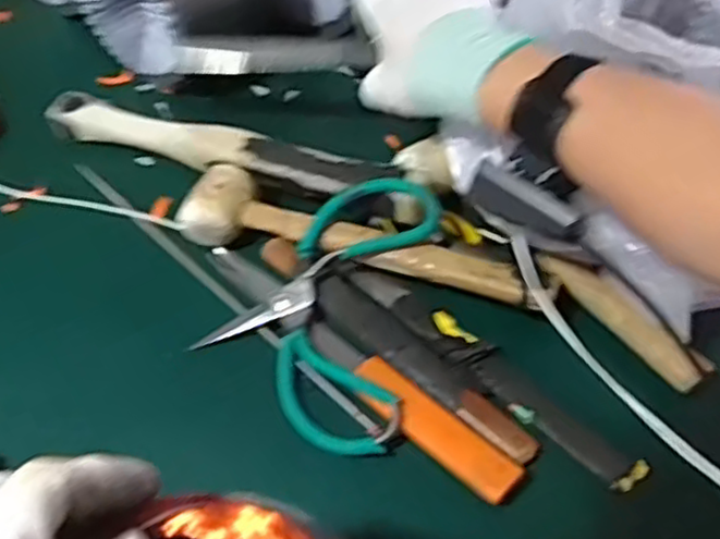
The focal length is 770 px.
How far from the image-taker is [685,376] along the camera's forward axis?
460 mm

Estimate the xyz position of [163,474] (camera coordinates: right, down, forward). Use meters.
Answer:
(-0.152, 0.159, 0.581)

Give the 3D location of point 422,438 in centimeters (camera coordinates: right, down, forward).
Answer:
(3.7, 10.1, 45.6)

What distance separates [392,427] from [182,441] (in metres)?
0.207

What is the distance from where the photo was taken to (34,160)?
24.96 inches

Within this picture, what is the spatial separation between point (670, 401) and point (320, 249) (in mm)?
241

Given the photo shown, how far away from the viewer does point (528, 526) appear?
17.07 inches

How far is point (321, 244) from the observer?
20.90 inches

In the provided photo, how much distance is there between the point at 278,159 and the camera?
570 mm

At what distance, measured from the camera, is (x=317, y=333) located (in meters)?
0.511

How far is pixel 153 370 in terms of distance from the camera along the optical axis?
588 mm

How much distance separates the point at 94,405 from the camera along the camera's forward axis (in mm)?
570

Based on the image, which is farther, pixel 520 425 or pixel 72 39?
pixel 72 39

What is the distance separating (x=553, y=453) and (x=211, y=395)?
0.268 metres

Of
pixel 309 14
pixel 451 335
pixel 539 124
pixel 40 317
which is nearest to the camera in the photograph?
pixel 539 124

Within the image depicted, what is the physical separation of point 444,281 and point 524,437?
0.113 m

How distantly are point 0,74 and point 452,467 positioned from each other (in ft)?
1.836

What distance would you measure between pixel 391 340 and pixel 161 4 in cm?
32.8

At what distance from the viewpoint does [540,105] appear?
42.5cm

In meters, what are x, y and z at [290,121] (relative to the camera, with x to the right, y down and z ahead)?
(-0.063, -0.132, 0.688)

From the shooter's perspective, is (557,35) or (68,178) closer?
(557,35)

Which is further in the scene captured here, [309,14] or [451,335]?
[309,14]

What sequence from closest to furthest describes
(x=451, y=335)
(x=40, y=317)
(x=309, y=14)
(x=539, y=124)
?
(x=539, y=124), (x=451, y=335), (x=40, y=317), (x=309, y=14)
